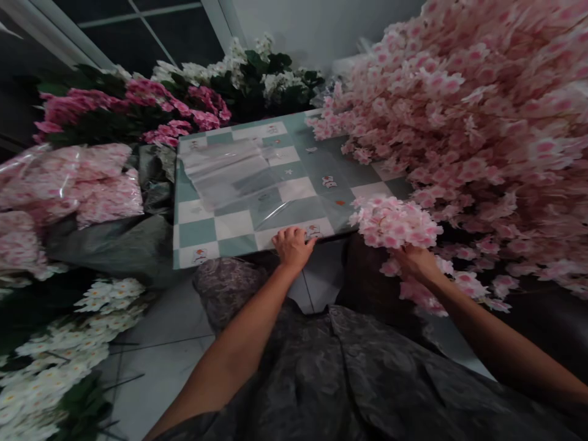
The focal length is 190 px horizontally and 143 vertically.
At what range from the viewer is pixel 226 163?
680mm

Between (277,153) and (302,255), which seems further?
(277,153)

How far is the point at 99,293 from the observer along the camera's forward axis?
2.330 ft

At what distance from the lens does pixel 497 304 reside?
0.377 metres

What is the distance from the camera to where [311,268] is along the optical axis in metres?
0.898

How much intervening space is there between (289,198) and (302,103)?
811mm

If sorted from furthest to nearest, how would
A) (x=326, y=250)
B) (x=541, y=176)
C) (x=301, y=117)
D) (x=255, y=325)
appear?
1. (x=326, y=250)
2. (x=301, y=117)
3. (x=541, y=176)
4. (x=255, y=325)

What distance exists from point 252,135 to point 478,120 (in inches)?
26.53

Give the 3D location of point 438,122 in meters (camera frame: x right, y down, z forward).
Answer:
(0.309, -0.276, 0.389)

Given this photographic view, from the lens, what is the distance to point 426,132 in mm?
486

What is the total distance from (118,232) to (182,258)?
0.309 meters

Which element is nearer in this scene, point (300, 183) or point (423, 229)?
point (423, 229)

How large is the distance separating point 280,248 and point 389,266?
24.4cm

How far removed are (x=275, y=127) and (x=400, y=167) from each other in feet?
1.690

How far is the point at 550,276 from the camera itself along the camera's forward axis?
333 mm

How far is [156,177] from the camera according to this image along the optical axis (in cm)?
73.0

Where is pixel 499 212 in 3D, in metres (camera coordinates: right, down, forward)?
(0.444, -0.023, 0.377)

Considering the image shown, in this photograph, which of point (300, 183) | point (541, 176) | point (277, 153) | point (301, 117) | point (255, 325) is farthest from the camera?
point (301, 117)

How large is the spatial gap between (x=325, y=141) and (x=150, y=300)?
3.781 feet

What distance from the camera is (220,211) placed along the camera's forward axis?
0.594m

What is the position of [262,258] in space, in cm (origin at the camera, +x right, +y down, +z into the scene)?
(-13.8, 22.9, 88.5)

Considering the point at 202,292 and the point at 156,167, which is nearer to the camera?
the point at 202,292

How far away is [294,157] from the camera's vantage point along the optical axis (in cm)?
66.3
